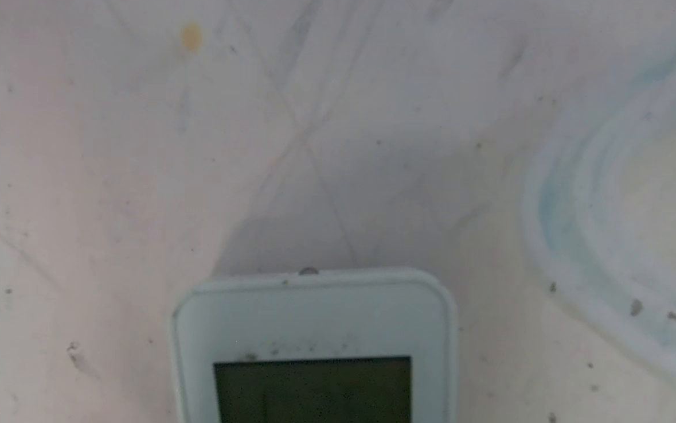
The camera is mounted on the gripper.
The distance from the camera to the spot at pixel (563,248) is 0.085 meters.
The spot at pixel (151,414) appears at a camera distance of 0.086 meters.
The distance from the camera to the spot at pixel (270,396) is 0.067 meters.
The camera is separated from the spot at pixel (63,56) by 0.086 meters.
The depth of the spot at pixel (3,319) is 0.086 meters.
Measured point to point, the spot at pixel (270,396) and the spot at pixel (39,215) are 0.067 meters apart.
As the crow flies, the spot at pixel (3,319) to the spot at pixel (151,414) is 0.042 meters.
